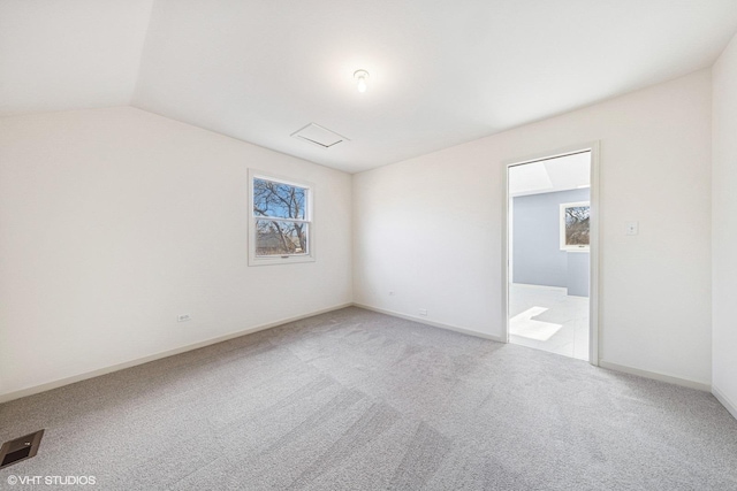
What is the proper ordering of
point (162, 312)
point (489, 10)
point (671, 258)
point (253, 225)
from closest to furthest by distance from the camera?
point (489, 10) < point (671, 258) < point (162, 312) < point (253, 225)

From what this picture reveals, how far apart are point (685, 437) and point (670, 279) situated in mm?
1216

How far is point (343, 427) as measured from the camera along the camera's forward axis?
5.39 feet

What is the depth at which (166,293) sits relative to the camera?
269 centimetres

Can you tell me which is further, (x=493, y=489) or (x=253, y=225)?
(x=253, y=225)

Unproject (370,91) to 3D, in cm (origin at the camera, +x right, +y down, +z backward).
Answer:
(2, -136, -219)

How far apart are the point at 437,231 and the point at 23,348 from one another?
13.9 ft

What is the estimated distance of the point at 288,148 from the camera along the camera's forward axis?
11.6 feet

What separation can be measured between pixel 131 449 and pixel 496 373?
2.73 m

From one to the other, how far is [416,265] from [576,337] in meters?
2.17

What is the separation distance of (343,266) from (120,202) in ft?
10.0

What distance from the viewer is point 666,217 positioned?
2105 millimetres

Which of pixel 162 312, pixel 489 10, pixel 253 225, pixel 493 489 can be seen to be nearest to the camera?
pixel 493 489

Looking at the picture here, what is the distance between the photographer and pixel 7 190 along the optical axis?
76.2 inches

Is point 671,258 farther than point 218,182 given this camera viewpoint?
No

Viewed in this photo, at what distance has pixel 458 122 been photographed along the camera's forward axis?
109 inches

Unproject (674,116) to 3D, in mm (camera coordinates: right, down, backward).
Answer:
(2542, -1072, -2068)

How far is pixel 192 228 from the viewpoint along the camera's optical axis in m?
2.88

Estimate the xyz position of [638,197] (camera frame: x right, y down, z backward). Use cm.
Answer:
(241, -43, -222)

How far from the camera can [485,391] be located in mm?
2021

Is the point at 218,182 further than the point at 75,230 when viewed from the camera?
Yes

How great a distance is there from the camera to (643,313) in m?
2.20

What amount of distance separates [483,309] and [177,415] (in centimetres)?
318
